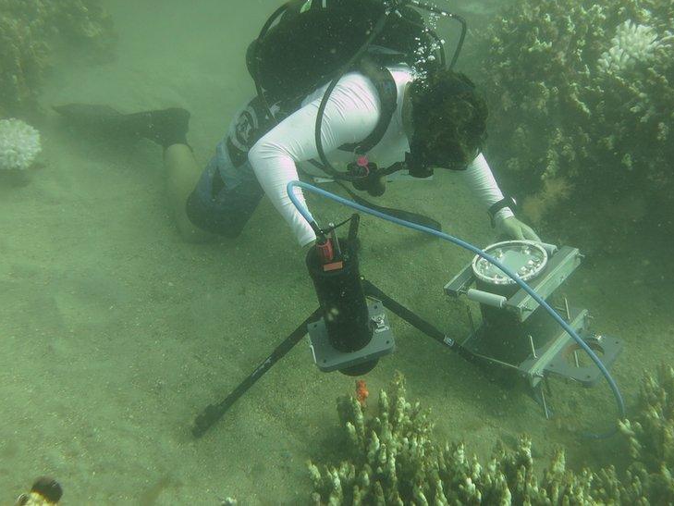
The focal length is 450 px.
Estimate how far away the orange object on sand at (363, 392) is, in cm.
333.0
